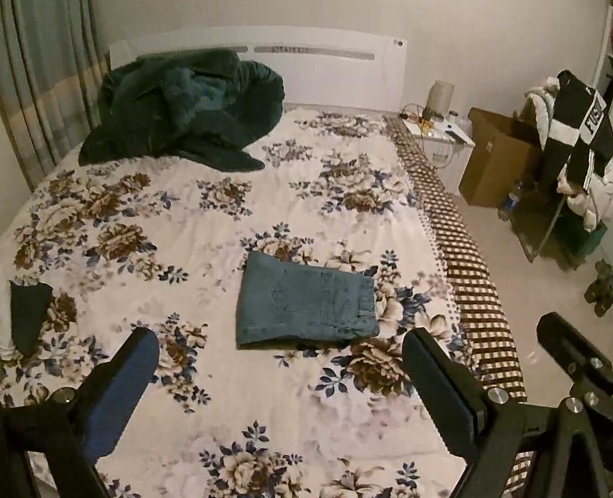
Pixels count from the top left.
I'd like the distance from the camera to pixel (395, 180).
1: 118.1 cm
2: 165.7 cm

1

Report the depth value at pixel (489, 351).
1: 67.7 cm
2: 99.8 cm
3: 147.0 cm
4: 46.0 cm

1

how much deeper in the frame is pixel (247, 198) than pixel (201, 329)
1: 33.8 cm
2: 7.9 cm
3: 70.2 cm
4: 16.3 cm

1

